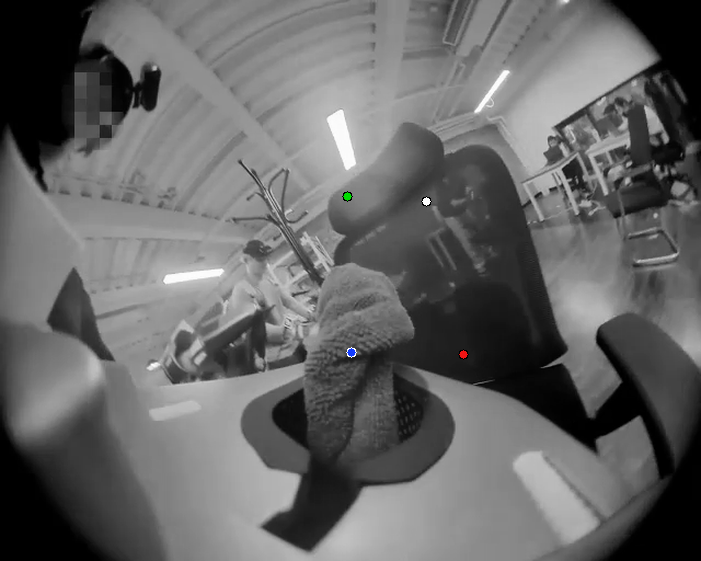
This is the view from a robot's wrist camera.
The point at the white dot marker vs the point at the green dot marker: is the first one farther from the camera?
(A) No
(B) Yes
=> A
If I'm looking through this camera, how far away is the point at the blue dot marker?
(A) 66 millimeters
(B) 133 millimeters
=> A
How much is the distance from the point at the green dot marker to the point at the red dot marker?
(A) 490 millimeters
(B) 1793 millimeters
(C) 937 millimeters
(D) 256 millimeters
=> A
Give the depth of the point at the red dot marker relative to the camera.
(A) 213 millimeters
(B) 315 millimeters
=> B
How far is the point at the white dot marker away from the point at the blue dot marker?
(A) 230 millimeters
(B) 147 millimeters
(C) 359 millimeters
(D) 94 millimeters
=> C
